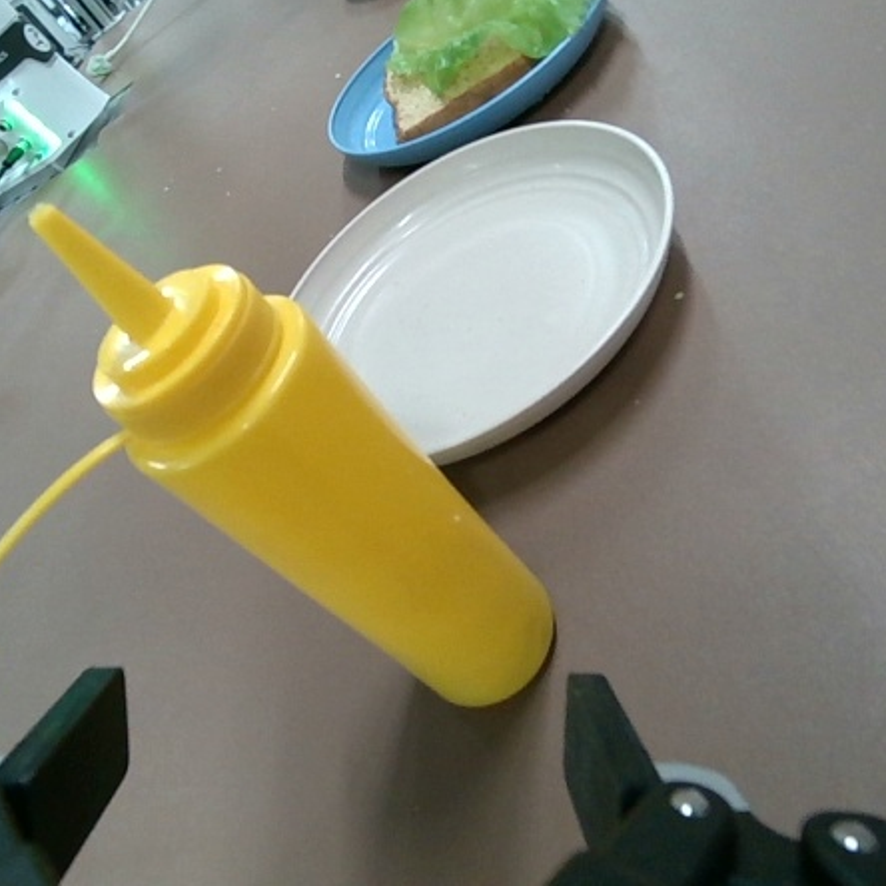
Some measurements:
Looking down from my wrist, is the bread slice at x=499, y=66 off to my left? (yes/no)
no
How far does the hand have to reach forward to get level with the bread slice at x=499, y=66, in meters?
0.309 meters
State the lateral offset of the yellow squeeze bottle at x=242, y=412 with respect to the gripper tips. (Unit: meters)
0.019 meters to the left
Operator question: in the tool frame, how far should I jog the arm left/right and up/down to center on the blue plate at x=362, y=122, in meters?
0.014 meters to the left, then 0.212 meters up
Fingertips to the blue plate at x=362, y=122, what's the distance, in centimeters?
44.1 centimeters
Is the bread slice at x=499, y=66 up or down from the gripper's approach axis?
up
